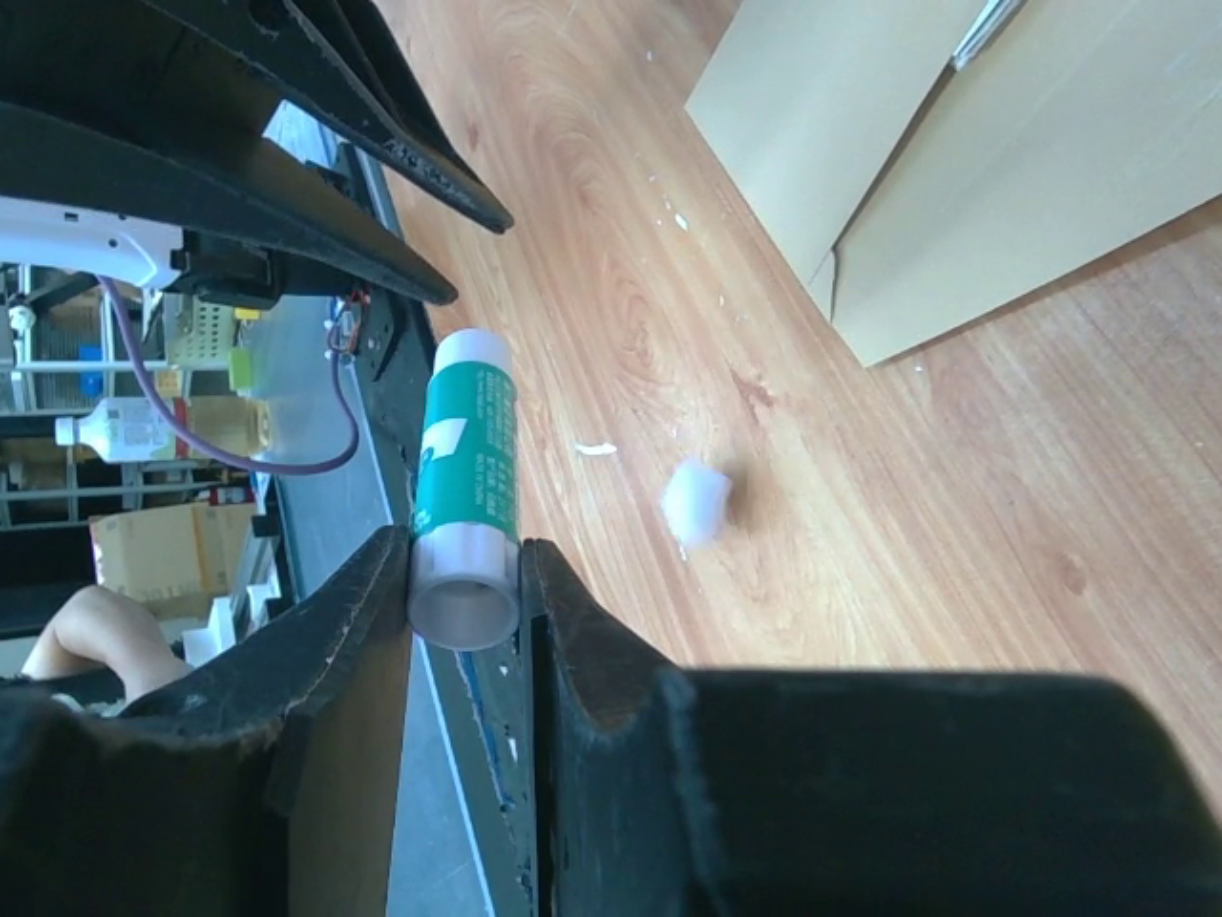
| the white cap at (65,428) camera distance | 91.5 centimeters |
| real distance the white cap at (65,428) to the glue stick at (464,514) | 91.5 centimeters |
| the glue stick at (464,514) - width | 1.8 centimeters |
